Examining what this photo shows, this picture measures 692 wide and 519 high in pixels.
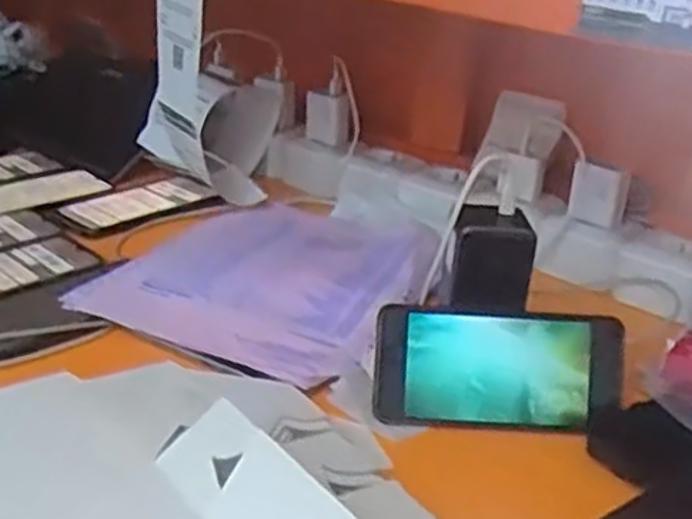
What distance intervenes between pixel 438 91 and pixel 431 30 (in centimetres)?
6.8

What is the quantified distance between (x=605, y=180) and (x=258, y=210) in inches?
13.00

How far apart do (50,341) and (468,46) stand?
1.898 ft

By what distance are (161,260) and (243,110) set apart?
0.343m

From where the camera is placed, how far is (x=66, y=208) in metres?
0.907

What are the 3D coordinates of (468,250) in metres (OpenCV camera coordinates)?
(0.082, -0.006, 0.611)

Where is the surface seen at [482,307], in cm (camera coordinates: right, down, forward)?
(9.4, 3.3, 62.1)

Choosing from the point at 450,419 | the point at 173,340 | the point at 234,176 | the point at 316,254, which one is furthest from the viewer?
the point at 234,176

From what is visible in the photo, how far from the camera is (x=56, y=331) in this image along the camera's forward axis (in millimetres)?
678

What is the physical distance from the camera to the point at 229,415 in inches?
20.62

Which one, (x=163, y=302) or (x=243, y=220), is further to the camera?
(x=243, y=220)

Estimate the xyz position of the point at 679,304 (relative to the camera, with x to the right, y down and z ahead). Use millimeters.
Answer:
(269, 36, 733)

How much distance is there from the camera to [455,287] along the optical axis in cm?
61.5

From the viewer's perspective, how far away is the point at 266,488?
0.464 metres

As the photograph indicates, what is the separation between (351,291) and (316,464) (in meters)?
0.226

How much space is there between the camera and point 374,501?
1.681 ft

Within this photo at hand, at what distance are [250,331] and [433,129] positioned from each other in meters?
0.439

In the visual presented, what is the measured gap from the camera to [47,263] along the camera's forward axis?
789 mm

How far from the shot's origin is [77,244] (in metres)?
0.823

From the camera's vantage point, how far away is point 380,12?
3.283ft

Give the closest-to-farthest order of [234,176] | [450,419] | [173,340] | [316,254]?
[450,419]
[173,340]
[316,254]
[234,176]

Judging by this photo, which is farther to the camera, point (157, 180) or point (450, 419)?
point (157, 180)

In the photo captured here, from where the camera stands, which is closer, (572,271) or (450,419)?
(450,419)
